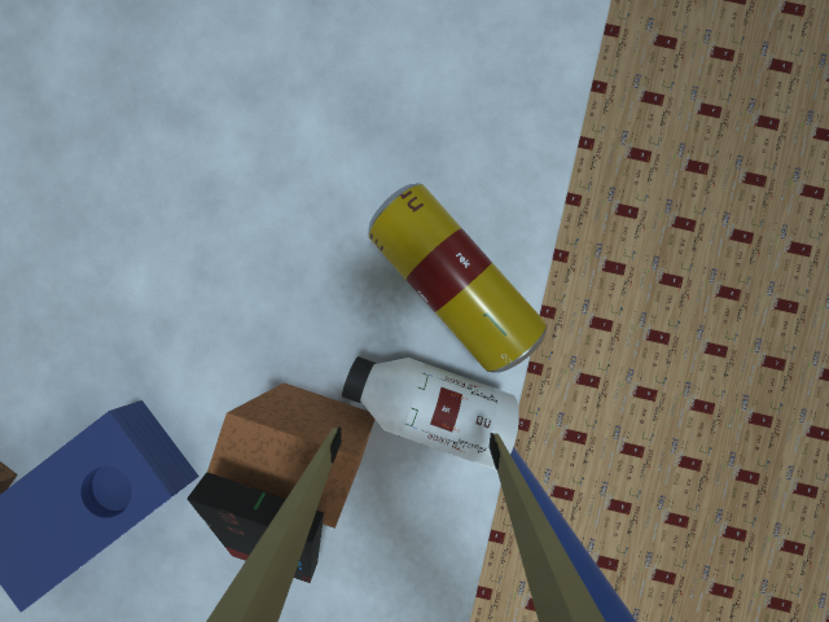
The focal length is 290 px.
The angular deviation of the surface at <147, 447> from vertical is 0 degrees.
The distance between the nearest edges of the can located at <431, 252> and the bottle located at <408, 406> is 1.0 centimeters.
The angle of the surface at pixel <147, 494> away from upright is 90 degrees.
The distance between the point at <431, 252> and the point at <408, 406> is 9.7 centimeters.
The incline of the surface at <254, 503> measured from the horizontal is 51 degrees.
